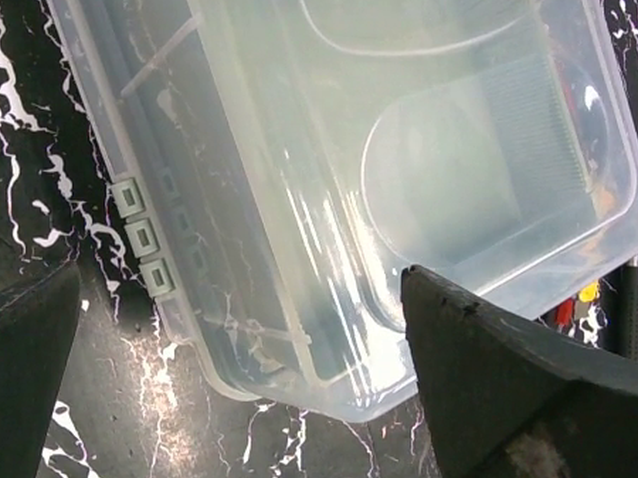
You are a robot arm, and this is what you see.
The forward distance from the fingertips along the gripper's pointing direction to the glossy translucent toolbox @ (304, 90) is 79mm.
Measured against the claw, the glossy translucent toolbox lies right.
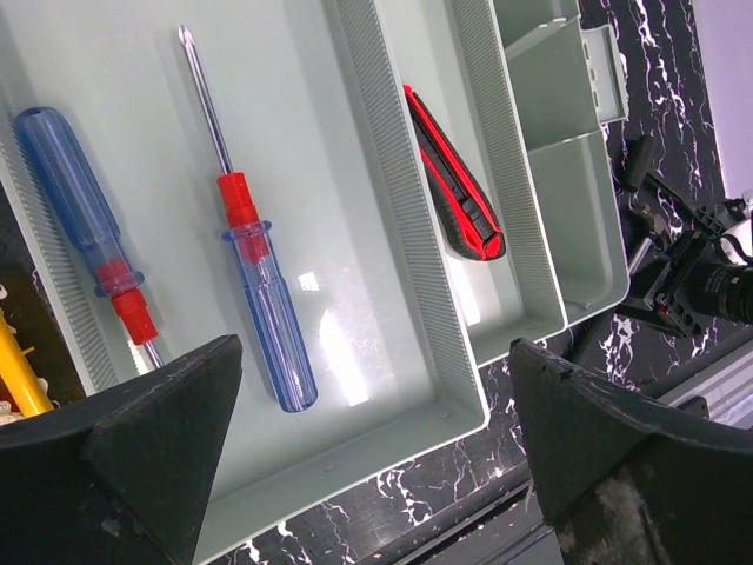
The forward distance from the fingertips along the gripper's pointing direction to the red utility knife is 169mm.
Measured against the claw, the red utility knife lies right.
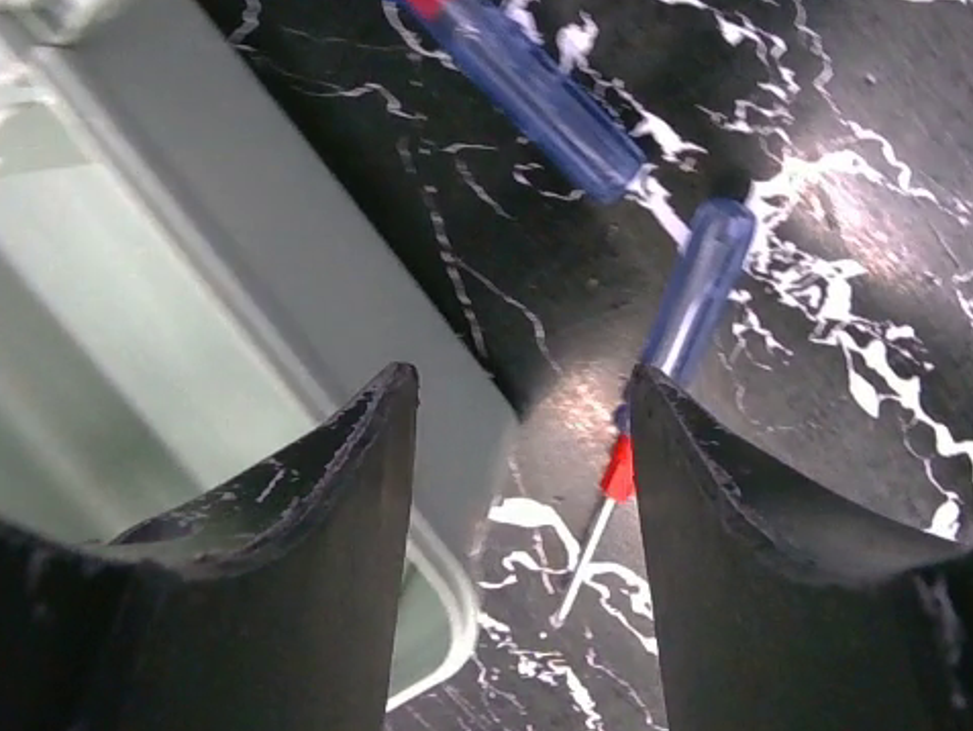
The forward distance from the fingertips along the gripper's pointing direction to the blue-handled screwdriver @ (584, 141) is 109mm.
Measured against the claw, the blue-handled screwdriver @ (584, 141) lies right.
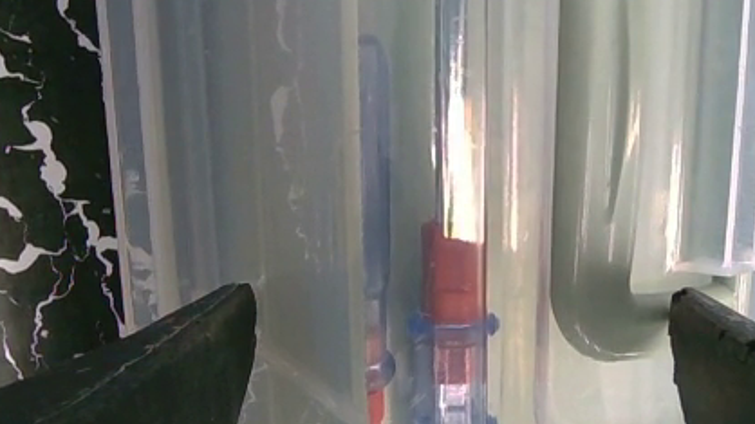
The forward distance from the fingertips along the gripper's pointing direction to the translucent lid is 42mm.
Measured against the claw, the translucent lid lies right.
